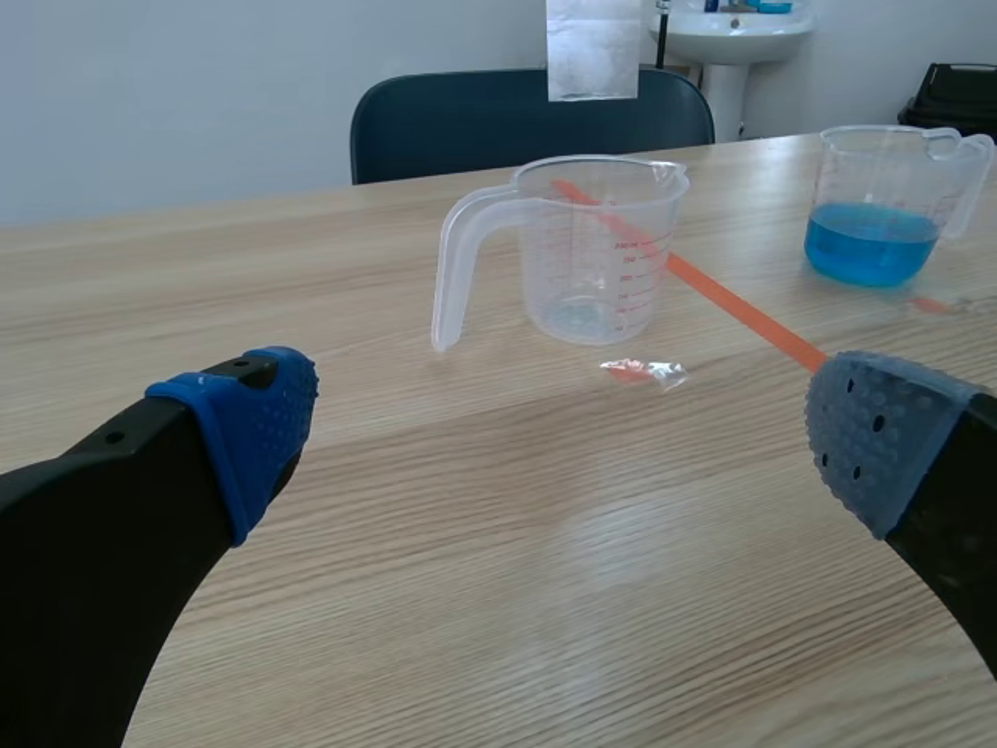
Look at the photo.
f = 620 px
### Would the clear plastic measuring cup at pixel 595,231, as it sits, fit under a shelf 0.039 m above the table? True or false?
false

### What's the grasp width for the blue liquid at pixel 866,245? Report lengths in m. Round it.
~0.05 m

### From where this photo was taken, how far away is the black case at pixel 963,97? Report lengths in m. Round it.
~2.04 m

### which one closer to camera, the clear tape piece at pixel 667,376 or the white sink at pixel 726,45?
the clear tape piece

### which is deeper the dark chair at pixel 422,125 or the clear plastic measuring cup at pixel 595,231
the dark chair

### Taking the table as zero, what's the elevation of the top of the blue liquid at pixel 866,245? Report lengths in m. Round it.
~0.05 m

